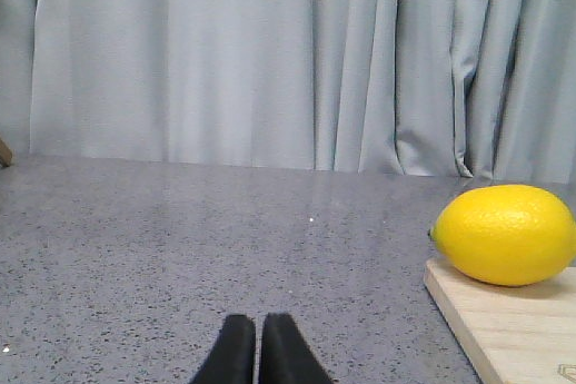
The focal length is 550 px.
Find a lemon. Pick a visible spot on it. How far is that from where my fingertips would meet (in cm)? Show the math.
Where the fingertips would meet: at (257, 353), depth ≈ 11.6 cm
Lemon: at (506, 235), depth ≈ 34.0 cm
Forward = object depth - fingertip depth = 34.0 - 11.6 = 22.4 cm
Right of the fingertips ≈ 15.2 cm
Down from the fingertips ≈ -1.0 cm
Straight-line distance = √(forward² + right² + down²) = √(22.4² + 15.2² + (-1.0)²) = 27.1 cm
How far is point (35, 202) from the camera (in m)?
0.55
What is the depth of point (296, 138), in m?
0.72
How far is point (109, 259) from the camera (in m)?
0.42
